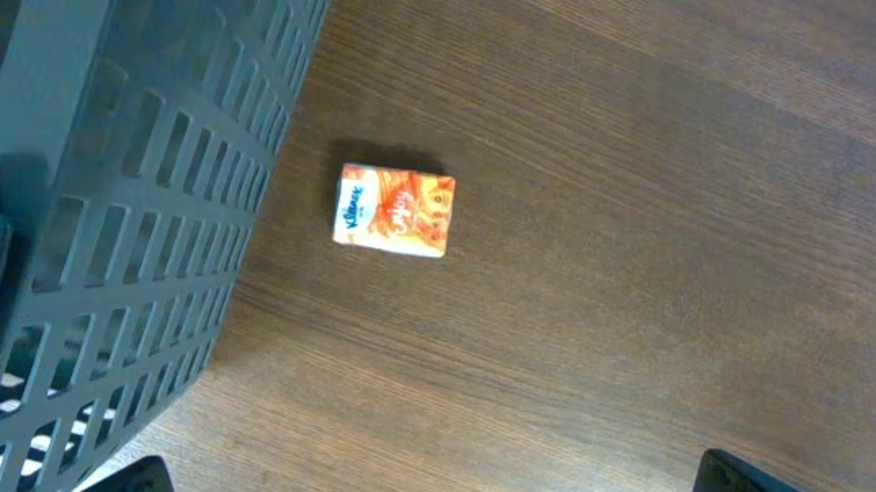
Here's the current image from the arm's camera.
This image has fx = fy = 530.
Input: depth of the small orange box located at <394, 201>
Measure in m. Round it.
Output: About 0.35 m.
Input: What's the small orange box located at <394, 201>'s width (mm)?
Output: About 53 mm.
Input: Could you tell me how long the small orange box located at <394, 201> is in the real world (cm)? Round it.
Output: About 7 cm.
